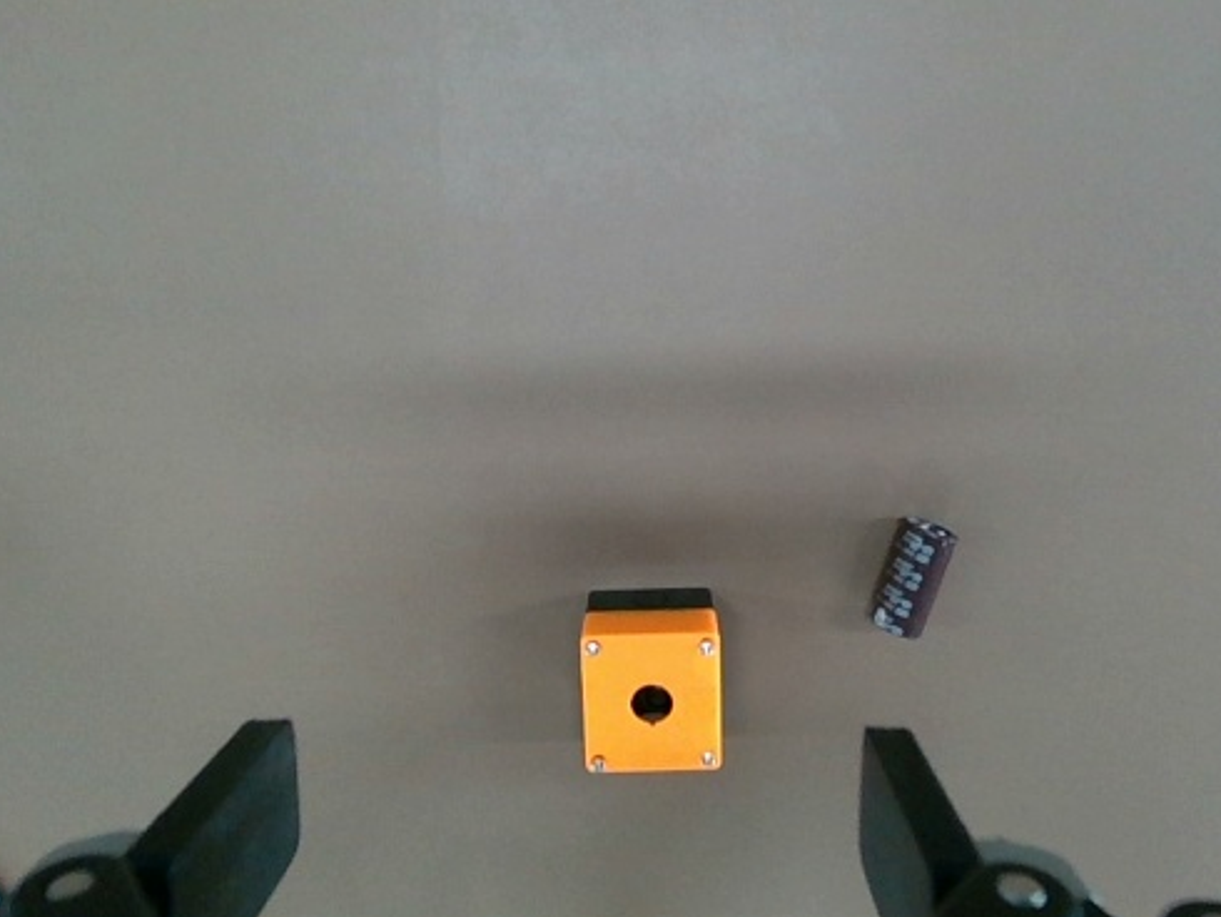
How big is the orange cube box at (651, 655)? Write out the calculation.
Real span ≈ 9.4 cm
Edges: (651, 591), (651, 771)
Apparent span = 771 - 591 = 180 px
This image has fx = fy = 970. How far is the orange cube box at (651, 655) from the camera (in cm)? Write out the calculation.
Depth = focal length * real span / apparent span = 970 * 9.4 / 180 = 50.7 cm
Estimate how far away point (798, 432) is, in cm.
53.6
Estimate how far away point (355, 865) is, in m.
0.588
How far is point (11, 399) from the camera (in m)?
0.532
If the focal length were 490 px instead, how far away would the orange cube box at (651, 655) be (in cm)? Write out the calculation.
Depth = focal length * real span / apparent span = 490 * 9.4 / 180 = 25.6 cm
